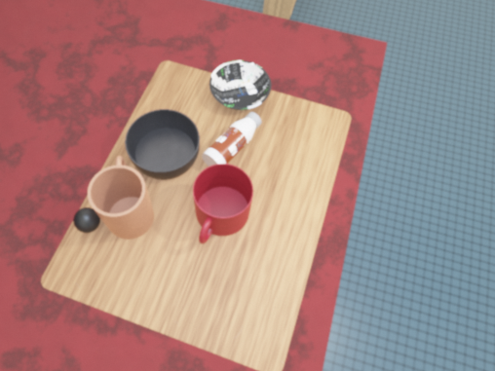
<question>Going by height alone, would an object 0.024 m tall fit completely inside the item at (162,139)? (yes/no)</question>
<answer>Yes</answer>
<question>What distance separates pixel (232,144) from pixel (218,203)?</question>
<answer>Around 0.106 m</answer>
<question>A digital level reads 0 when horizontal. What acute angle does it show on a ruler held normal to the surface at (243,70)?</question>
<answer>Around 38 deg</answer>
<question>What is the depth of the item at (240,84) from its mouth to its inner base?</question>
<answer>Around 0.027 m</answer>
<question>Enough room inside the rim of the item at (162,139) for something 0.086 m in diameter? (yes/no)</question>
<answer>Yes</answer>
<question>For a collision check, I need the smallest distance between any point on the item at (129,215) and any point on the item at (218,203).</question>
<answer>Around 0.069 m</answer>
